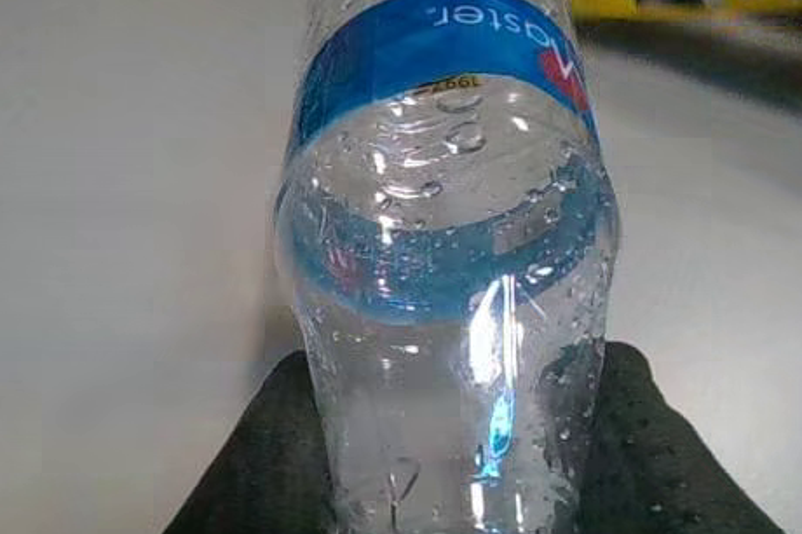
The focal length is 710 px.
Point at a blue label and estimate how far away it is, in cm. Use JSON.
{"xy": [429, 35], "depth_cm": 9.2}
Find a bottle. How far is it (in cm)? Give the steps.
Position in the image: (448, 206)
Endpoints: (304, 332), (602, 332)
Size in pixels = 602 - 304 = 298 px
True size ≈ 3.5 cm
Distance from the camera = focal length × true size / size in pixels = 710 × 3.5 / 298 = 8.3 cm
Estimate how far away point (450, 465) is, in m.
0.070
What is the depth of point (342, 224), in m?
0.087
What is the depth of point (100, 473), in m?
0.139
